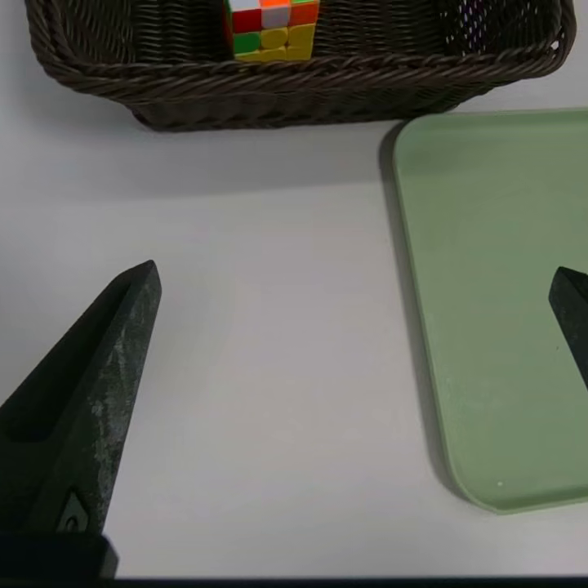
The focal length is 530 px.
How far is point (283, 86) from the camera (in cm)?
27.5
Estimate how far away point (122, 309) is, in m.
0.103
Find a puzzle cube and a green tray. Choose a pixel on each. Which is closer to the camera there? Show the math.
Puzzle cube: at (271, 25), depth: about 33.2 cm
Green tray: at (514, 178), depth: about 38.2 cm
Depths: 33.2 < 38.2
Closer to the camera: puzzle cube
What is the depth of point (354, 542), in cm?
30.4
